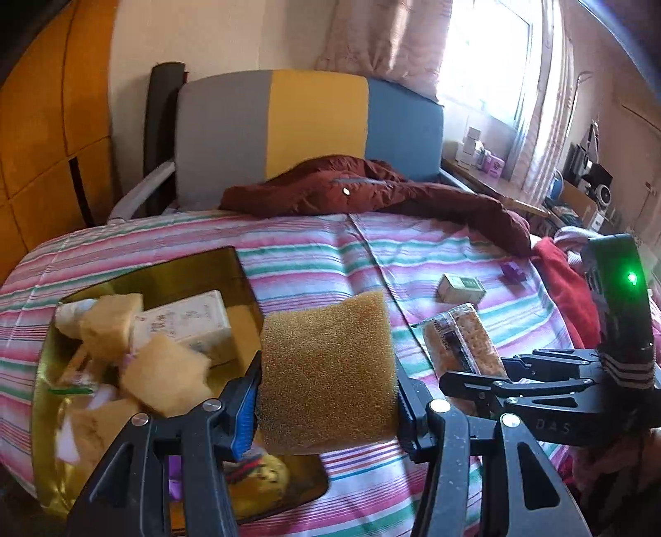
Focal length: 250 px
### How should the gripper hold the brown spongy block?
Gently, by its opposite sides

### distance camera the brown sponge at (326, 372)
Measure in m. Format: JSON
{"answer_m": 0.089}

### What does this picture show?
A black gripper holds a brown sponge-like block above a striped bed, with a gold tray of assorted items, a dark red garment and a second gripper nearby.

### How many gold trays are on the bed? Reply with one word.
One

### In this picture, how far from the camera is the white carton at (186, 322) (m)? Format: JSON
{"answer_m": 0.201}

